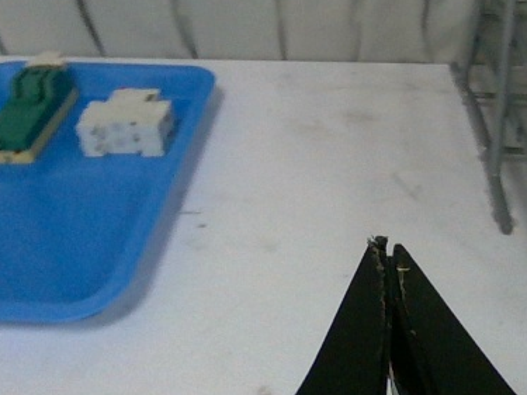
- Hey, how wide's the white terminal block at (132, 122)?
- I'd put it at 8.2 centimetres.
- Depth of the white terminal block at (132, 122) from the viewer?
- I'd estimate 49.8 centimetres.
